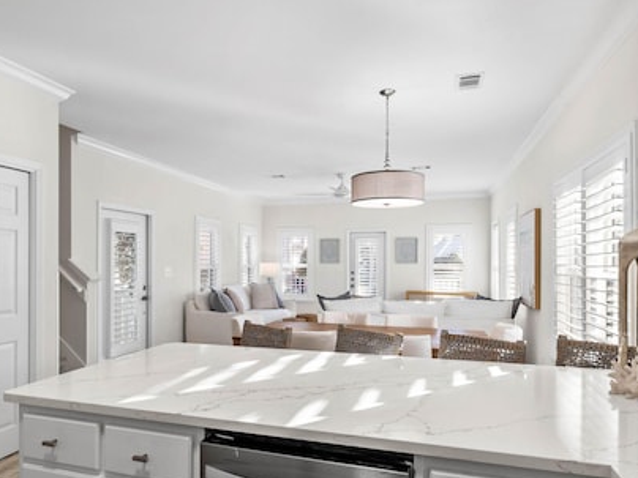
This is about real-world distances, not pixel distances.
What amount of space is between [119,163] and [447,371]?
186 inches

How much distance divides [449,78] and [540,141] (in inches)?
63.2

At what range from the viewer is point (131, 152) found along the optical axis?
553 cm

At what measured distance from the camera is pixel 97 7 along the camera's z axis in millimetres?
2484

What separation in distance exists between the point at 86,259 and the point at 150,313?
1.27 m

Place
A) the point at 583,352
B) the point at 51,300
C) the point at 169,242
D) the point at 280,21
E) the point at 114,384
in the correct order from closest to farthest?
1. the point at 114,384
2. the point at 583,352
3. the point at 280,21
4. the point at 51,300
5. the point at 169,242

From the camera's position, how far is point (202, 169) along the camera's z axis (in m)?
6.49

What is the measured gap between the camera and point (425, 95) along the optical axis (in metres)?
3.76

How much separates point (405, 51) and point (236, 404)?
2376mm

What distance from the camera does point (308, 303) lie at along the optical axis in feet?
29.4

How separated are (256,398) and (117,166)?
464 cm

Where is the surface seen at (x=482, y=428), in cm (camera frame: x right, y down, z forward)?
(42, 49, 124)

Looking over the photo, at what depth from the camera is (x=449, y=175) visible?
7001 mm

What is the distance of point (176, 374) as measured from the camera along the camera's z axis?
181 cm

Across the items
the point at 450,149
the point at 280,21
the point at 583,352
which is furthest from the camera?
the point at 450,149

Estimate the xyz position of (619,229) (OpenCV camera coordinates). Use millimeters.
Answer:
(1573, -44, 2586)

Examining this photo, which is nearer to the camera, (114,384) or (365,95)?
(114,384)

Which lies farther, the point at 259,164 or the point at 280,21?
the point at 259,164

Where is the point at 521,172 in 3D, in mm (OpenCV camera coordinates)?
(2246, -724, 5490)

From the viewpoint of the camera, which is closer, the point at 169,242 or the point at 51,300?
the point at 51,300

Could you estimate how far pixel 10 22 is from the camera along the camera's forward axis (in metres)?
2.62

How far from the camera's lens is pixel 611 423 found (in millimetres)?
1302

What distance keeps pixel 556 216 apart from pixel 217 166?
4075 millimetres
